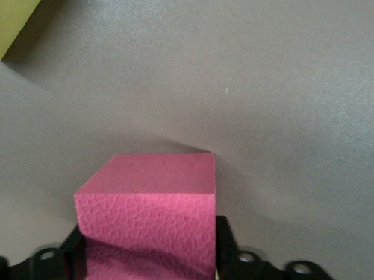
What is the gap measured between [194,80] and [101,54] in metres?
0.057

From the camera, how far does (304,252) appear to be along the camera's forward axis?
0.187 meters

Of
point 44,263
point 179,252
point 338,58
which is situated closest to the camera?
point 44,263

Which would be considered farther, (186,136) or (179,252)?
(186,136)

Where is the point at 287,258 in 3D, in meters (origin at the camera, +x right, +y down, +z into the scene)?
(0.063, 0.075, 0.189)

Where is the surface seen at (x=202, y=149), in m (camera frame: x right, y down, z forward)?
(0.009, 0.005, 0.176)

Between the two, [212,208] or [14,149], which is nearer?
[212,208]

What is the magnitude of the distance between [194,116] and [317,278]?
100 mm

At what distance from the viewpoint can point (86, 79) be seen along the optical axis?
6.71 inches

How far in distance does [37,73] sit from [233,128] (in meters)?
0.124

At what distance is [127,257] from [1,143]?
4.74 inches

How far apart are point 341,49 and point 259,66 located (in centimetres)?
4.4

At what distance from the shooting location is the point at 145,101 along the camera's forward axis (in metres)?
0.171

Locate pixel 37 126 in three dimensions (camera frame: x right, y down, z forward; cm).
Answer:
(-9.6, -0.8, 18.0)

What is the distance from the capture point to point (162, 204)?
0.124 m

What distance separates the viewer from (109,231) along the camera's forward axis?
0.422ft

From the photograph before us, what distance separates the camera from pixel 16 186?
7.55 inches

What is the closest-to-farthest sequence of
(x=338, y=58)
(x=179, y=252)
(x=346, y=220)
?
(x=179, y=252) < (x=338, y=58) < (x=346, y=220)

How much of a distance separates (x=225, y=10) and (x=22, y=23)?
4.68 inches

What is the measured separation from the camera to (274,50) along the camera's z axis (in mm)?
159

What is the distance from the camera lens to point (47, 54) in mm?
168

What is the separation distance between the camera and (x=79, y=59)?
0.168 metres
